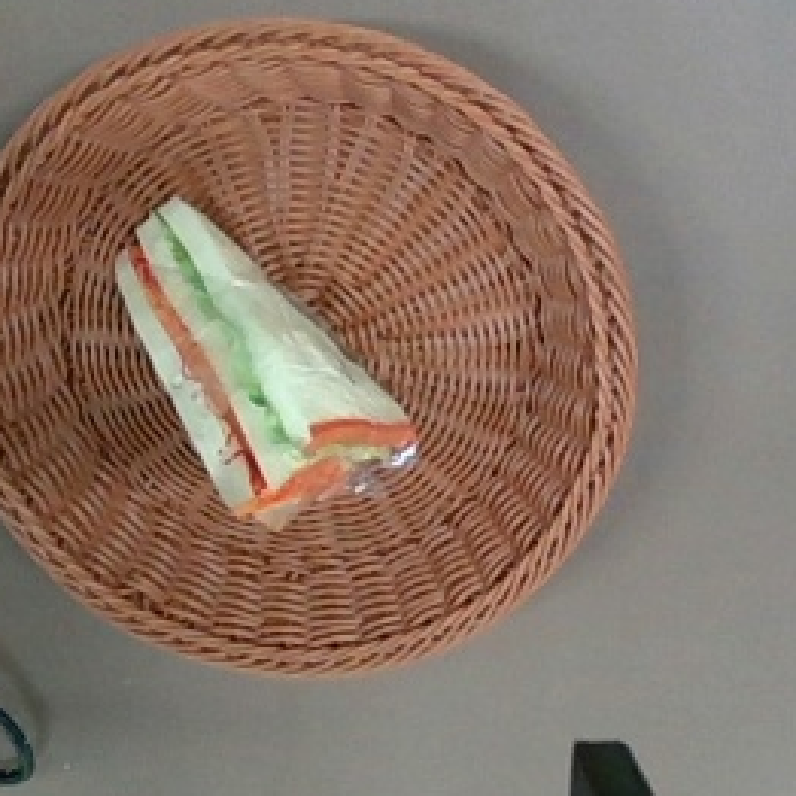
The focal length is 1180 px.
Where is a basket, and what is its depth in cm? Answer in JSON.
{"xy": [390, 189], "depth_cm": 51.5}
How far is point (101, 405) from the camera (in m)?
0.553
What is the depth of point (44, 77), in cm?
52.3
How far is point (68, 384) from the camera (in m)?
0.550
